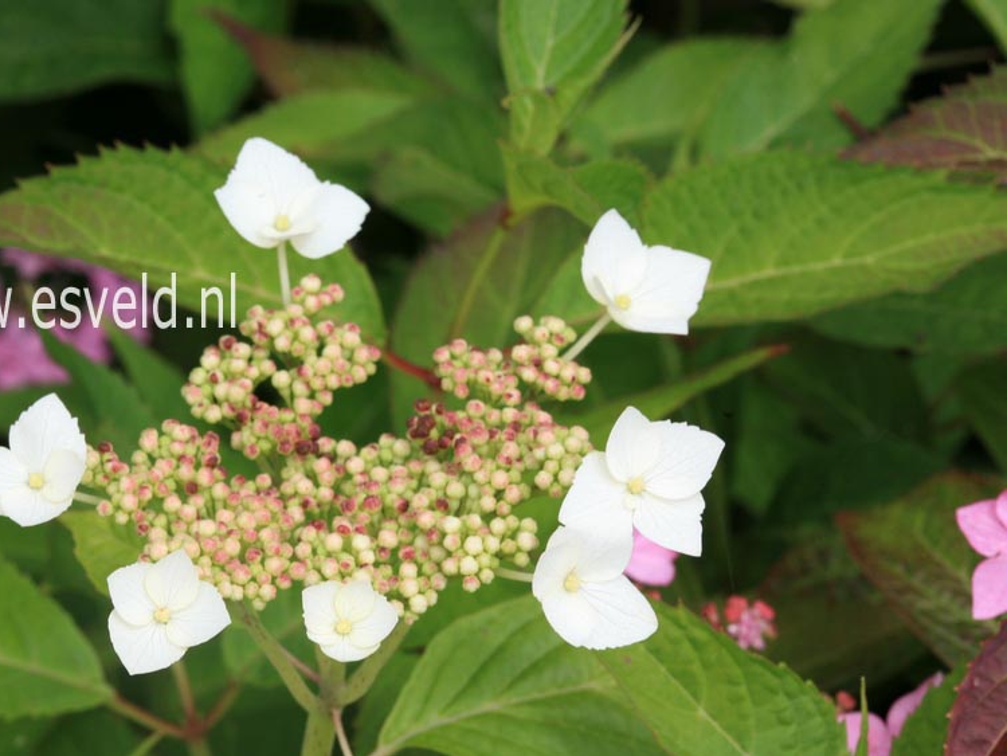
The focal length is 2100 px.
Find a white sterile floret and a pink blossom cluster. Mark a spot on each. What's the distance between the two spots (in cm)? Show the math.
White sterile floret: pixel (646, 482), depth ≈ 30.9 cm
Pink blossom cluster: pixel (330, 478), depth ≈ 31.6 cm
Gap in the image plane ≈ 4.6 cm
Depth gap = 31.6 − 30.9 = 0.7 cm
Straight-line distance = √(gap in the image plane² + depth gap²) = √(4.6² + 0.7²) = 4.7 cm
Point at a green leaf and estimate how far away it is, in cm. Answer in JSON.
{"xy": [148, 232], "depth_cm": 37.7}
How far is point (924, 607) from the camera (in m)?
0.370
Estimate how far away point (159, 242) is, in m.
0.378
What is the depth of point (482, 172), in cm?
45.2
